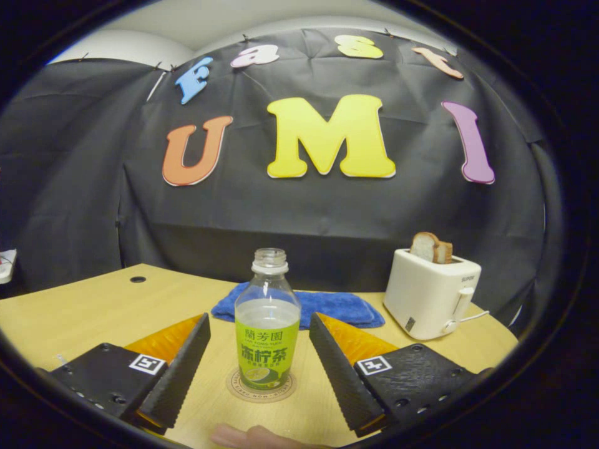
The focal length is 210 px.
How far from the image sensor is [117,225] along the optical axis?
69.1 cm

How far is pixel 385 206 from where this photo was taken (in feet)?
1.569

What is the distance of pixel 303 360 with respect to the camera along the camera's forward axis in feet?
0.787

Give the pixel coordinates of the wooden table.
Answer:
(112, 312)

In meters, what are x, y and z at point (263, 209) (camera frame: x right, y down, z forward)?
(-0.101, -0.050, 0.560)

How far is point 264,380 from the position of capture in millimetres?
140

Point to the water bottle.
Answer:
(267, 337)

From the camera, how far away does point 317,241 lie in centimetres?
52.2

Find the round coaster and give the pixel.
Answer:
(262, 396)

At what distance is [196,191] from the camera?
2.037 ft

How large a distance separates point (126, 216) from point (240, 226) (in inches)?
25.98

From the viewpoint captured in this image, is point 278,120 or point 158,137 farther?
point 158,137

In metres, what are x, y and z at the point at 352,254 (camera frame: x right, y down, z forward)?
(0.140, 0.088, 0.508)

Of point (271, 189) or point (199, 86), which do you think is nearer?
point (271, 189)

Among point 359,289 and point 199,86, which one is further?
point 199,86

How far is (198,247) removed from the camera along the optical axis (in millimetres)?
617

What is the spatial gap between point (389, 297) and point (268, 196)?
44.5 cm

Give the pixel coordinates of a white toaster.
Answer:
[433,293]

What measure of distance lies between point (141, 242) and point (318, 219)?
78.7cm

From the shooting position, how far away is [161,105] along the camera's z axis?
71.4 cm

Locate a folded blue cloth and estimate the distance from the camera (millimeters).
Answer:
[342, 305], 401 millimeters

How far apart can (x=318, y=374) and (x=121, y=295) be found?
0.513 metres
